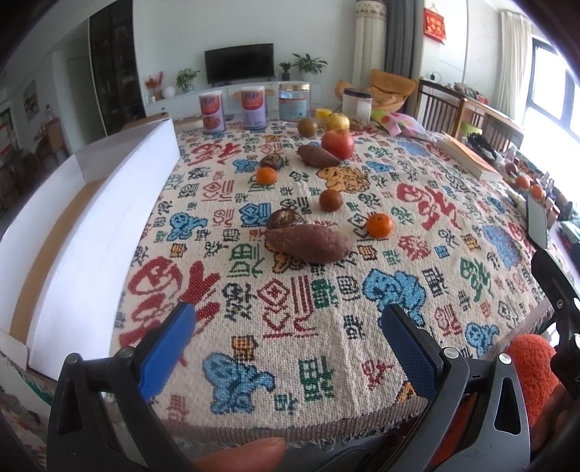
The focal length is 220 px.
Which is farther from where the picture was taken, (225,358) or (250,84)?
(250,84)

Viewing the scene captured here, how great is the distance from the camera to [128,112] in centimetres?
215.7

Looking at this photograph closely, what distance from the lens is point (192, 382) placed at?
151 mm

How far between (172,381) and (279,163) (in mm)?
352

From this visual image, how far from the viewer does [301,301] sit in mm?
210

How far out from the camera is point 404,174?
14.52 inches

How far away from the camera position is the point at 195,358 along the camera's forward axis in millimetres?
166

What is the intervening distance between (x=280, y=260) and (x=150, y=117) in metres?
2.977

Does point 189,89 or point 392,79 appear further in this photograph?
point 189,89

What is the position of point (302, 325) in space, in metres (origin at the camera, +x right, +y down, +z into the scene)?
(0.014, 0.076, 0.192)

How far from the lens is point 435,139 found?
56.0cm

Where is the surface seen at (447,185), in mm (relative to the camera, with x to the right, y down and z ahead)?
(333, -115, 370)

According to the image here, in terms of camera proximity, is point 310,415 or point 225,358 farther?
point 225,358

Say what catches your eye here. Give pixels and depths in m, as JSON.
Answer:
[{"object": "dark brown fruit", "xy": [285, 219], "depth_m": 0.257}, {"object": "table", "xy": [326, 410], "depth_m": 0.137}]

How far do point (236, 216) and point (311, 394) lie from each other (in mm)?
232

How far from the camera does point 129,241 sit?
0.238 metres

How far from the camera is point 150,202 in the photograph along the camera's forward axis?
30.2cm

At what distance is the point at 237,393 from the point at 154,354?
0.118 metres
